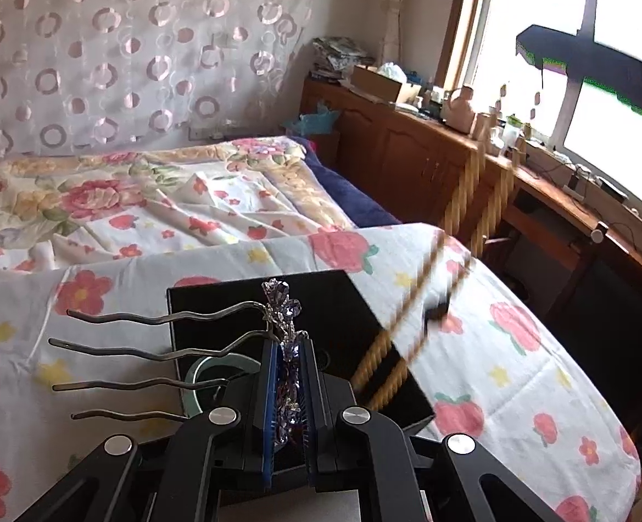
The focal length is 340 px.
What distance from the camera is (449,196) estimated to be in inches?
54.85

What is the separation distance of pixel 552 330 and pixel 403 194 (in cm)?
104.0

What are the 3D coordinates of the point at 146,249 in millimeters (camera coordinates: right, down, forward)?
(-395, -27, 694)

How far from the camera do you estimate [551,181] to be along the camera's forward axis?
1.26 metres

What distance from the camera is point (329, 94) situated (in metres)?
1.88

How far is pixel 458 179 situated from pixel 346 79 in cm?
95.3

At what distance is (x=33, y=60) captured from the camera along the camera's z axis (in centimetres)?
99.4

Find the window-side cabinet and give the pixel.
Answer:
(398, 150)

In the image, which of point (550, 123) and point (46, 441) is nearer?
point (46, 441)

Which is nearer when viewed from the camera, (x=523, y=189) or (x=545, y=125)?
(x=523, y=189)

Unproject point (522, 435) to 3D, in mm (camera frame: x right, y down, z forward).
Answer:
(179, 148, 226)

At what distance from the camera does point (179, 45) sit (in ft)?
4.77

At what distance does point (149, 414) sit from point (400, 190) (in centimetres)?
158.6

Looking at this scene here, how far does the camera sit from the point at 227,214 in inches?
34.12

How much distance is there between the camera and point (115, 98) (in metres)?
1.43

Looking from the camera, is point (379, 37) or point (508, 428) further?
point (379, 37)

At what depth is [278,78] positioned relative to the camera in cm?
188.5

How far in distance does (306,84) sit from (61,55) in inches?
59.73
